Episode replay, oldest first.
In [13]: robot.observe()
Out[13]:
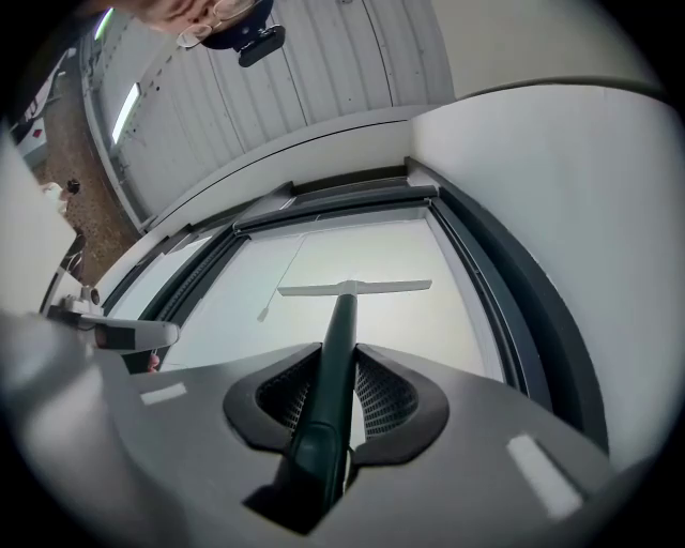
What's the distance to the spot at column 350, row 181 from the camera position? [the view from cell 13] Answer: Somewhere near 109 cm.
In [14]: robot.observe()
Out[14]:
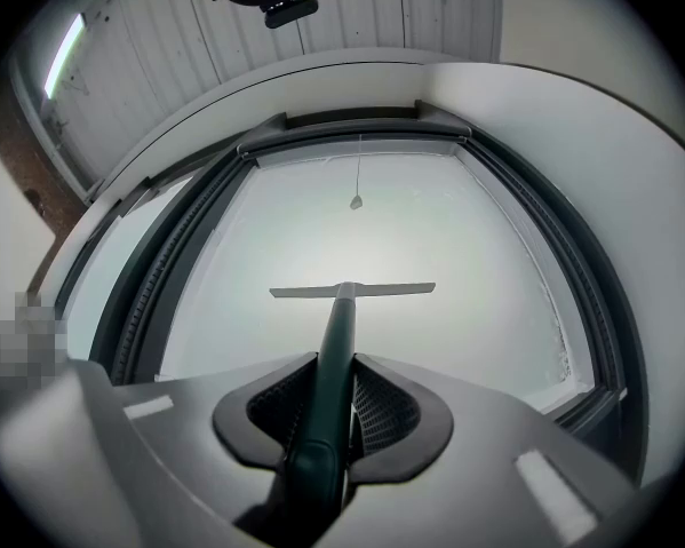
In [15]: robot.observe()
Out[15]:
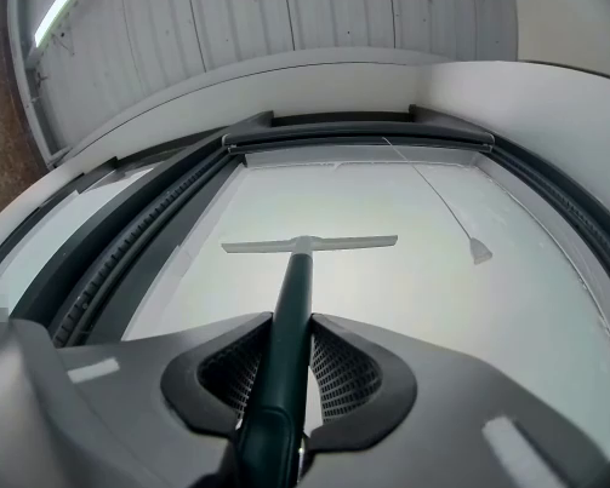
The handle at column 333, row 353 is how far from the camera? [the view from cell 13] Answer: The handle at column 333, row 353 sits about 10 cm away.
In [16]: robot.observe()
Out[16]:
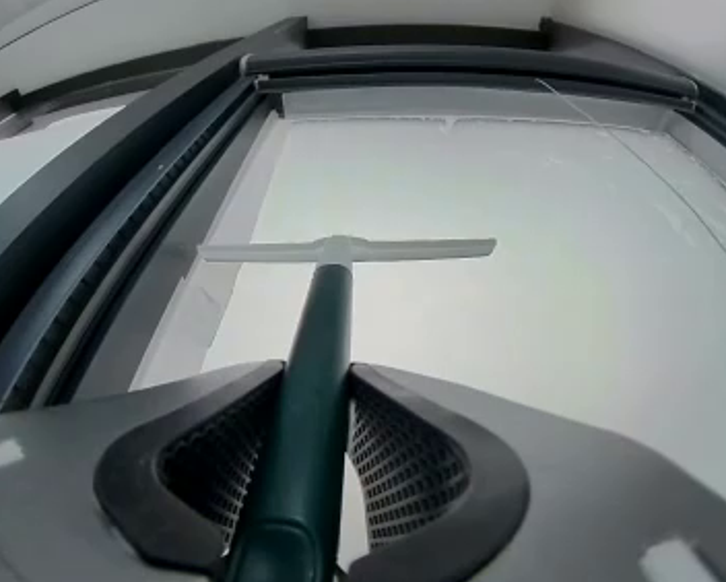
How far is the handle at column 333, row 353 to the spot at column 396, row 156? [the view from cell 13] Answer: Approximately 124 cm.
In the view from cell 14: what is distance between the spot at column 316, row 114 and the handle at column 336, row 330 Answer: The distance is about 135 cm.
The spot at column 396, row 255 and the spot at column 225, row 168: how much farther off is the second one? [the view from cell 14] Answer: About 14 cm.
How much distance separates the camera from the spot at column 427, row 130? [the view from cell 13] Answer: I'd estimate 50 cm.
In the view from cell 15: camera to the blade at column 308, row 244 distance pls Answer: 17 cm from the camera.
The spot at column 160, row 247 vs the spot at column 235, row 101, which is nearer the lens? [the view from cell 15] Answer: The spot at column 160, row 247 is closer to the camera.
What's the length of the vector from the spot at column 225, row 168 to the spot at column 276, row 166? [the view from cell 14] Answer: Just about 19 cm.
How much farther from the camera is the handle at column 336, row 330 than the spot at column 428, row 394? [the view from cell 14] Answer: About 6 cm further away.
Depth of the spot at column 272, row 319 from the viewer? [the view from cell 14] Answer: 25 cm from the camera.
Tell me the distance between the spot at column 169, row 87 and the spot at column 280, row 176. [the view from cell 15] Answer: About 144 cm apart.
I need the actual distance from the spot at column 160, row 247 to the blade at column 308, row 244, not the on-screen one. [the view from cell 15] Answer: Approximately 23 cm.
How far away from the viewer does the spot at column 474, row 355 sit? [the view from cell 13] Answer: Roughly 19 cm.
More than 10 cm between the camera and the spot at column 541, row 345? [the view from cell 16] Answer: Yes.
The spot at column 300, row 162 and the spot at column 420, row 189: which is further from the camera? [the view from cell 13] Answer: My answer is the spot at column 300, row 162.
